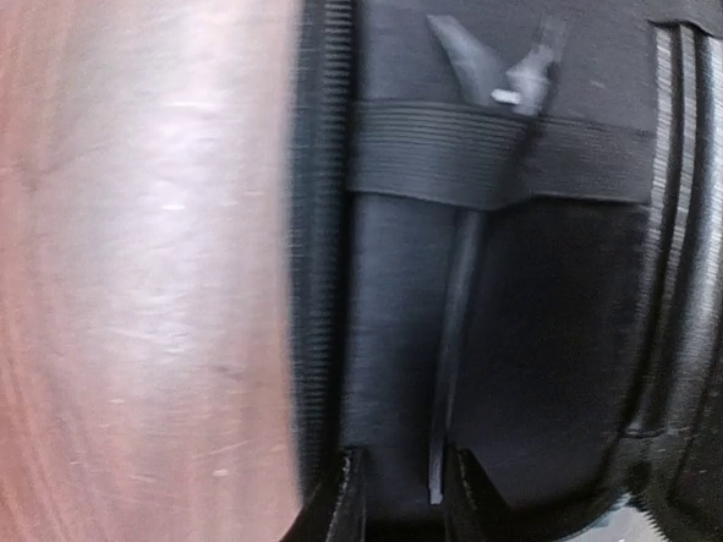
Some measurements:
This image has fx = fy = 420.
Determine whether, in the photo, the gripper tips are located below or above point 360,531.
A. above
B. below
A
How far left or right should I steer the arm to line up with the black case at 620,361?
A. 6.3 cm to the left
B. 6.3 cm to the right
B
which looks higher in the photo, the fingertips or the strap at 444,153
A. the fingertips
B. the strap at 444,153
B
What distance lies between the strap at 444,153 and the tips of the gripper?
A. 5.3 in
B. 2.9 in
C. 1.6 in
B
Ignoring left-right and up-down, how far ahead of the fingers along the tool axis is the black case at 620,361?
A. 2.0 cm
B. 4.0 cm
A
